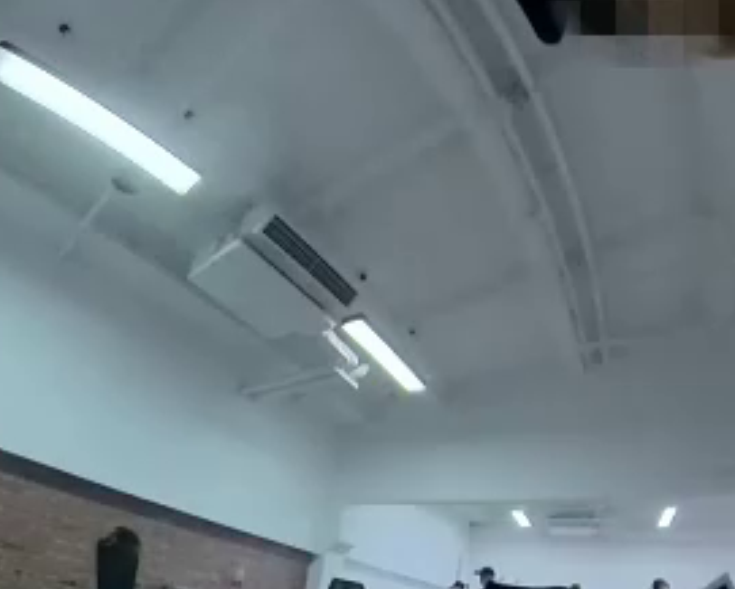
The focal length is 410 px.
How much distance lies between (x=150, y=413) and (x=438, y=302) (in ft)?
8.246

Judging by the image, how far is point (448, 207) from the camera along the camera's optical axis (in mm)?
3051

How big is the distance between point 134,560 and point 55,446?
0.996 m

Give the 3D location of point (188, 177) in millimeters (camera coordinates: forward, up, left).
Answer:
(2048, 636, 835)

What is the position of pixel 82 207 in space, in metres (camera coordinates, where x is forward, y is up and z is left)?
(2.498, 0.747, 1.833)

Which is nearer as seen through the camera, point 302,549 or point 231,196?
point 231,196

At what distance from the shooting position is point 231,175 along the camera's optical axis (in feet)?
8.811

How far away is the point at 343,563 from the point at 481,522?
235.8 cm

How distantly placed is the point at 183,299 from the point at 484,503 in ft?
11.007

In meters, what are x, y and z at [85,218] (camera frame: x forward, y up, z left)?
(2.313, 0.616, 1.685)

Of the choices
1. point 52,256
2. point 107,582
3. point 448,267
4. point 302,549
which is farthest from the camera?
point 302,549

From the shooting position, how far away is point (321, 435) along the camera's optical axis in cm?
463.9

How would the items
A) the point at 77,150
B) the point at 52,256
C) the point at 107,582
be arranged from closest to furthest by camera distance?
the point at 107,582 < the point at 77,150 < the point at 52,256

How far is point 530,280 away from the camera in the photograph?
3.512 metres

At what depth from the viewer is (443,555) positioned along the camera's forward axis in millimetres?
5489

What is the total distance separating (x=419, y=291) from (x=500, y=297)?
2.146ft

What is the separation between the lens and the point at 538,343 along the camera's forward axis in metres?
4.075

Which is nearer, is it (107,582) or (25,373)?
(107,582)

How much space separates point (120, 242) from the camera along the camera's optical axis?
8.623 feet

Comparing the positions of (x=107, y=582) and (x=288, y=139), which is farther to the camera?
(x=288, y=139)

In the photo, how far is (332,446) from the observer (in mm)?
4777

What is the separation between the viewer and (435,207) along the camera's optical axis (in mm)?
3046

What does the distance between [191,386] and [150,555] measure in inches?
58.66
